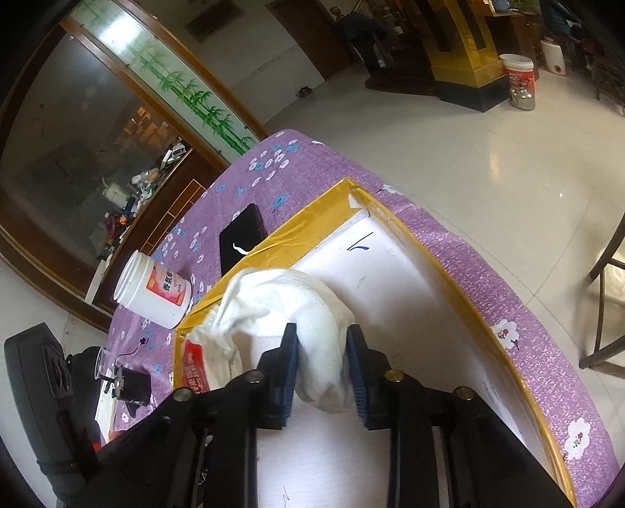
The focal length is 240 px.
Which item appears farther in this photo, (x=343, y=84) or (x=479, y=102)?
(x=343, y=84)

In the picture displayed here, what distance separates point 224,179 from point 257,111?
3.909 metres

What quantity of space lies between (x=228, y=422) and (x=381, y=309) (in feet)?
0.376

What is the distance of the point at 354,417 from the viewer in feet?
0.402

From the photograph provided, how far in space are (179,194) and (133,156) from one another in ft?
1.238

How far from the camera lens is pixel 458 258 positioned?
141 mm

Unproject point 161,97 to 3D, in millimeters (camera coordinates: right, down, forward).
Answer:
(-728, -791, 715)

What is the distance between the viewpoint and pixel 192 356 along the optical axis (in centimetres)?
14.9

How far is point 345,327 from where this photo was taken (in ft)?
0.360

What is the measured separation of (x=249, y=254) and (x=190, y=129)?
3.409ft

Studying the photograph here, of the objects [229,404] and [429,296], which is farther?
[429,296]

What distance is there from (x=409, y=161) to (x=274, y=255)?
142.8 centimetres

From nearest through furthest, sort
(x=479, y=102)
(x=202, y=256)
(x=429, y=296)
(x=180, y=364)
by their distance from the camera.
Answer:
1. (x=429, y=296)
2. (x=180, y=364)
3. (x=202, y=256)
4. (x=479, y=102)

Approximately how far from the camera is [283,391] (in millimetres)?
75

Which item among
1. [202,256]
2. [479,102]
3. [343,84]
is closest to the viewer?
[202,256]

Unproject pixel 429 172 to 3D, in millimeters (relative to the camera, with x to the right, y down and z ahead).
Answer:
(628, -545, 1179)

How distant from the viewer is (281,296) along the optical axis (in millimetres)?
121

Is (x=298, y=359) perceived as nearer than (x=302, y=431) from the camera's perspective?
Yes

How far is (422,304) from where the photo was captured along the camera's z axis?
0.133 meters

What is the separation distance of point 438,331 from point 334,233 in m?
0.113

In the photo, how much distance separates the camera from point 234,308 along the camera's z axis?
5.06 inches

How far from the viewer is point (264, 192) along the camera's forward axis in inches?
13.49

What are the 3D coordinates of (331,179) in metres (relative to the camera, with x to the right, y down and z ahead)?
(0.015, -0.105, 0.267)
